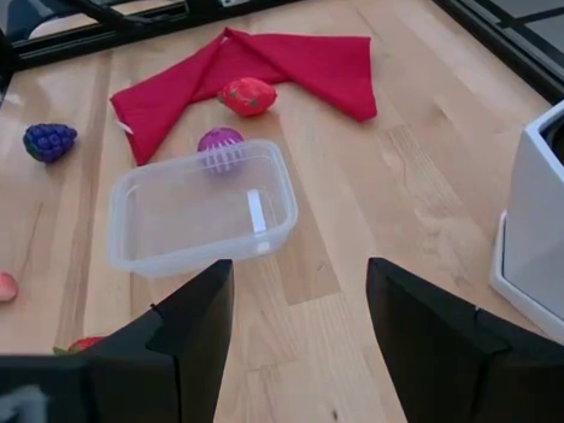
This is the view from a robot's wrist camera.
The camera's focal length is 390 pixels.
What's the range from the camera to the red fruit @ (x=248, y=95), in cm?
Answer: 48.0 centimetres
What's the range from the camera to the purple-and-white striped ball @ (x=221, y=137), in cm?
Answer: 42.5 centimetres
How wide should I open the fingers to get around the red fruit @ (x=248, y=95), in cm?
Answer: 5.7 centimetres
